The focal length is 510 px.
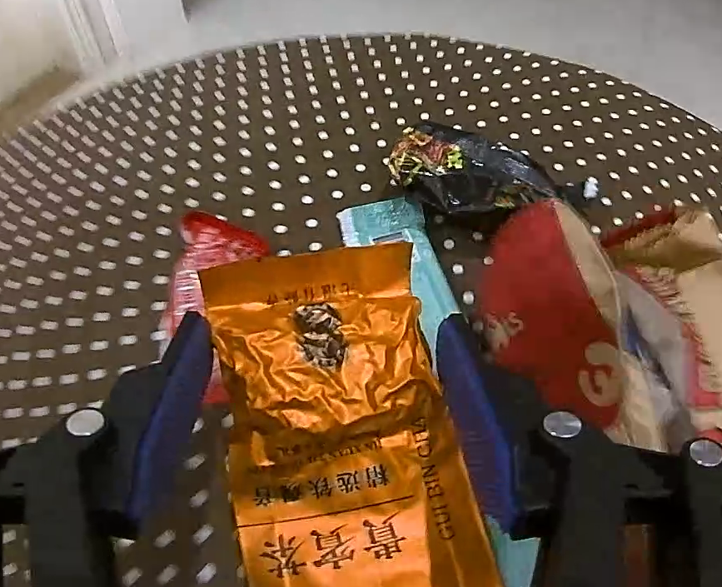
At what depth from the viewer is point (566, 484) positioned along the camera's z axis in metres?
0.069

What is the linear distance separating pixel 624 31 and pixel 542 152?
1858mm

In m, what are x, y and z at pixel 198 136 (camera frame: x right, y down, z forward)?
(-0.078, -0.075, 0.231)

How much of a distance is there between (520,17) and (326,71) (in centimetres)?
171.4

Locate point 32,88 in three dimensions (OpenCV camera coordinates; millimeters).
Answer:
(-1154, -676, 1424)

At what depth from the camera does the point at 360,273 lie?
132 mm

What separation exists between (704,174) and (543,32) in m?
1.658

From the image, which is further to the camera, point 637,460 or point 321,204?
point 321,204

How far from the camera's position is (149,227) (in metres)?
0.205

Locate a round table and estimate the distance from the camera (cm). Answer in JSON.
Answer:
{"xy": [614, 101], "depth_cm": 22.6}

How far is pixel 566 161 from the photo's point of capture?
0.685ft

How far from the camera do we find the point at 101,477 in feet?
0.229

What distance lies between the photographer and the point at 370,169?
21.2cm

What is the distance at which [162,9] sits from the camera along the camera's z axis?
1.475m

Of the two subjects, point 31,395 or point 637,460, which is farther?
point 31,395

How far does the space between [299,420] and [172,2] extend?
6.006 feet

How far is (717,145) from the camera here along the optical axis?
0.686ft

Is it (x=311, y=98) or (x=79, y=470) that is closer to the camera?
(x=79, y=470)
